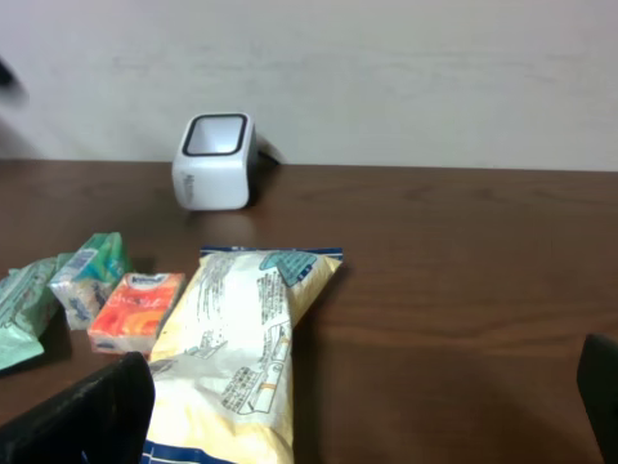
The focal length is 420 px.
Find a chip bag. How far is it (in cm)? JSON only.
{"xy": [220, 355], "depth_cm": 26.4}
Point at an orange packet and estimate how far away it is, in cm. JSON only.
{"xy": [143, 298], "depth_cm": 32.9}
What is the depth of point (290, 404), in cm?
22.3
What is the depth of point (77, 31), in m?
0.560
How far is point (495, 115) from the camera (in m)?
0.562
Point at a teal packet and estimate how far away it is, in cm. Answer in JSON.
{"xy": [85, 281], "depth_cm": 32.3}
